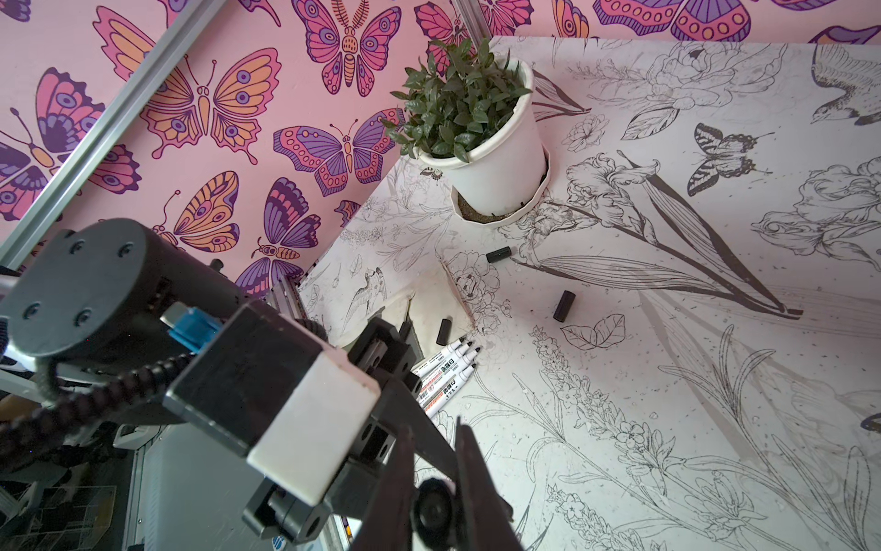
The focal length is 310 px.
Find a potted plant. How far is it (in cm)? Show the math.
Position in the image: (469, 131)
Edges: (441, 170), (523, 62)
Span in the image = √((523 - 441)² + (170 - 62)²) = 136 px
Real span ≈ 15.6 cm
Depth = focal length · real span / span in the image = 310 · 15.6 / 136 = 35.6 cm
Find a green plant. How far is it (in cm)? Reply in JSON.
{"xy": [460, 104], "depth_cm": 35.8}
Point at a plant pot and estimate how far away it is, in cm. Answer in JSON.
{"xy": [497, 182], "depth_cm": 41.2}
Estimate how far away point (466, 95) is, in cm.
37.0
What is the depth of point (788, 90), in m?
0.339
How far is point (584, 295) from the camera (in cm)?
36.6
